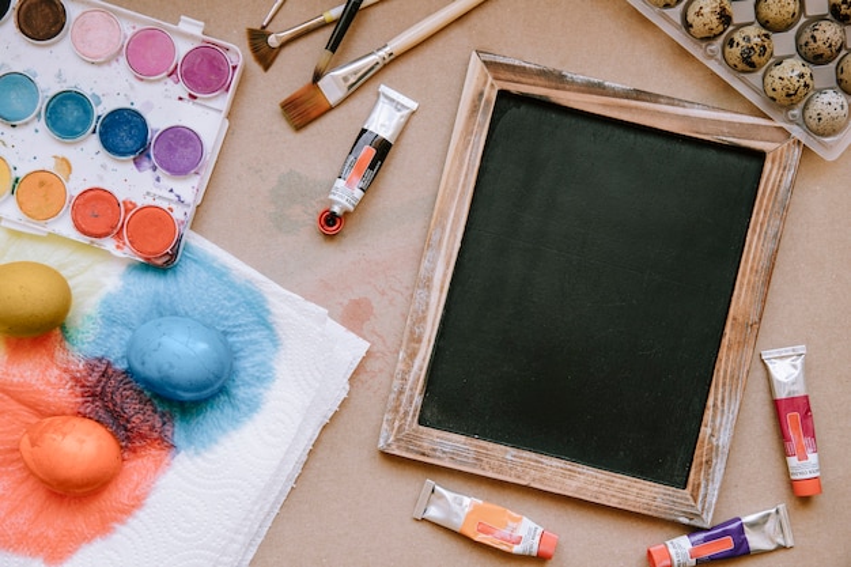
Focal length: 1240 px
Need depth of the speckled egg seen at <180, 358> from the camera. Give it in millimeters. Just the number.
640

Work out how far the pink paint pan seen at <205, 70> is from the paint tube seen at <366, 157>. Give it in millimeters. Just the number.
99

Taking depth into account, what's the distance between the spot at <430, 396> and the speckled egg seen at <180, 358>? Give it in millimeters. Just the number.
138

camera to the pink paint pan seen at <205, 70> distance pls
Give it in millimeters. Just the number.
670

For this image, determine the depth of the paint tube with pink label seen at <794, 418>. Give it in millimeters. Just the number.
689

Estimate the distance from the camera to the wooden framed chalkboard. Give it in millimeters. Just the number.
679

